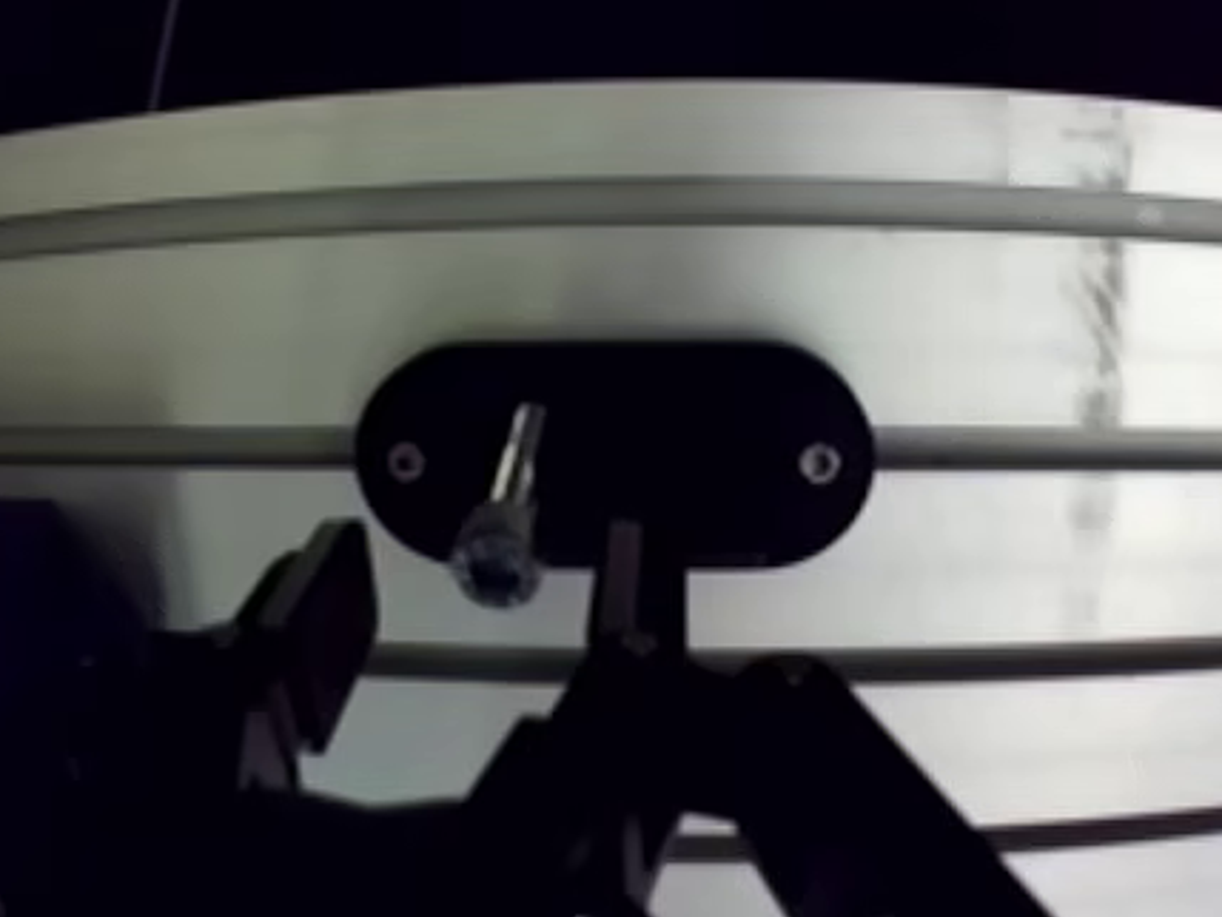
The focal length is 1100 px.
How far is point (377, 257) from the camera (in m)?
0.214
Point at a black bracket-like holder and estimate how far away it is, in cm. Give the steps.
Location: (705, 431)
Edge pixels: (357, 455), (873, 455)
Size in the image = 873 - 357 = 516 px
Actual size: about 10.3 cm
Depth = focal length * actual size / size in the image = 1100 * 10.3 / 516 = 22.0 cm
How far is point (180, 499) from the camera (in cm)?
23.0
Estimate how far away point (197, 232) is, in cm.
21.8
